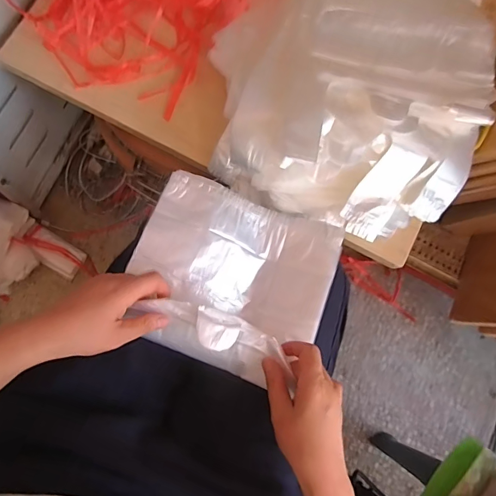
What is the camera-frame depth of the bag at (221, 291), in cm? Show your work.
Opposite edges: (127, 264), (321, 337)
Physical span across the view ≈ 23.3 cm
Apparent span = √((321 − 127)² + (337 − 264)²) = 207 px
Focal length ≈ 410 px
Distance = focal length × physical span / apparent span = 410 × 23.3 / 207 = 46.1 cm
